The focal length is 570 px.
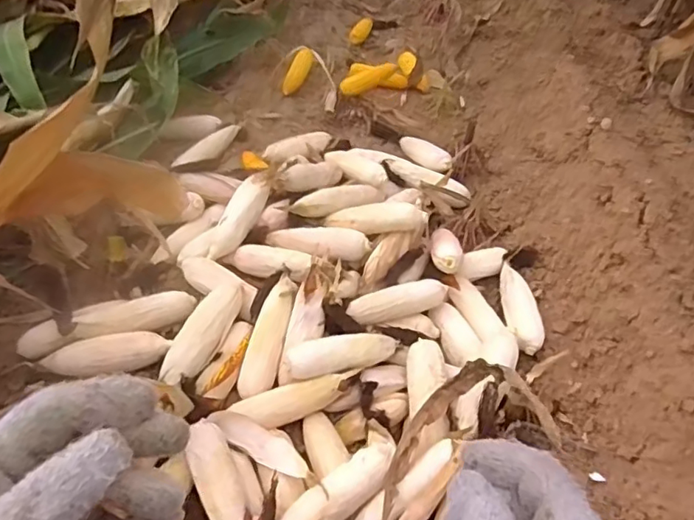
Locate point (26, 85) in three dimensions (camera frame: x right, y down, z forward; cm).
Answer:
(-65.1, -35.4, 115.0)

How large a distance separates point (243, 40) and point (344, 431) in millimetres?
1295

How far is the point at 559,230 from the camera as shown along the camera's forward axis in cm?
117.2

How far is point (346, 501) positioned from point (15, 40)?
107.7 cm

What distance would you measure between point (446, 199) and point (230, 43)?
902 millimetres

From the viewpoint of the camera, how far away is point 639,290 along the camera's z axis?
3.235ft

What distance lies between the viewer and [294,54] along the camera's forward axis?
1.648 metres

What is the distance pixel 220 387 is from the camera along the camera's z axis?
0.888m

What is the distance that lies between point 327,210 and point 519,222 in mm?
432

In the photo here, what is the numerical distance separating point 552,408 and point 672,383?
0.598 ft

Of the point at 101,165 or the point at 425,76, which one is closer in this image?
the point at 101,165

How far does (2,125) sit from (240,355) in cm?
46.9

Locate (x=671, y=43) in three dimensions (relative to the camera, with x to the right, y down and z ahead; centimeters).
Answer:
(97.2, -65.0, 168.5)

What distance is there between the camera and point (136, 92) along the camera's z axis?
128.5 cm

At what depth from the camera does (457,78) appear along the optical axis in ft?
5.406

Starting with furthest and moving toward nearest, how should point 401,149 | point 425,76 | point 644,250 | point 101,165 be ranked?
1. point 425,76
2. point 401,149
3. point 644,250
4. point 101,165

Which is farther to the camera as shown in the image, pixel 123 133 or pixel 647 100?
pixel 647 100

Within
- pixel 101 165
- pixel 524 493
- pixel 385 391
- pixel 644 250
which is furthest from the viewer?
pixel 644 250

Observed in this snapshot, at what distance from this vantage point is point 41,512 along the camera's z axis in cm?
23.2

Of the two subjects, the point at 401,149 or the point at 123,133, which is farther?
the point at 401,149

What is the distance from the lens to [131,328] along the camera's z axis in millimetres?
936

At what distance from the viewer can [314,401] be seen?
2.872 ft

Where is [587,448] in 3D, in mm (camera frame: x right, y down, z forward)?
(364, 285, 853)
